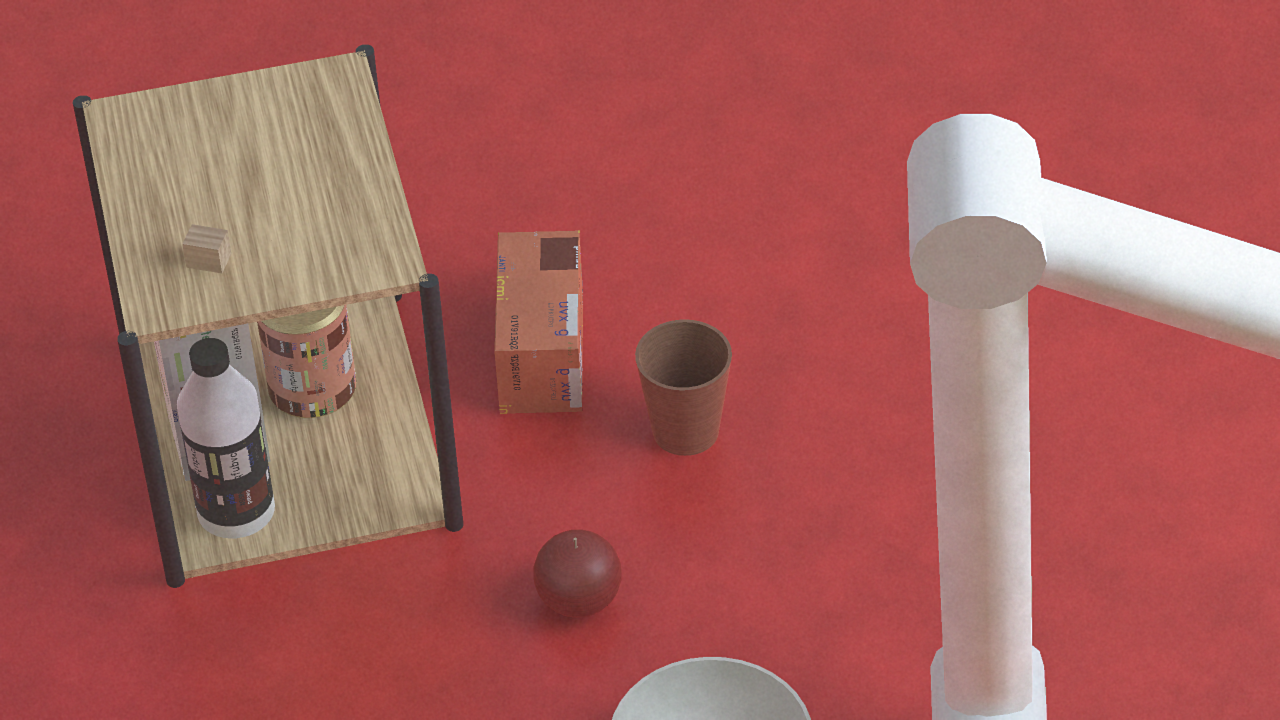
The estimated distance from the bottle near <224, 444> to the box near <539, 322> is 0.30 m.
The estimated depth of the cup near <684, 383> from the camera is 2.90 m.
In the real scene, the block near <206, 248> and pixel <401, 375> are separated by 0.35 m, point to point.
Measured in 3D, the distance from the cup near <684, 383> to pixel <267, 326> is 0.35 m.
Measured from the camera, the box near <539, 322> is 2.88 m away.
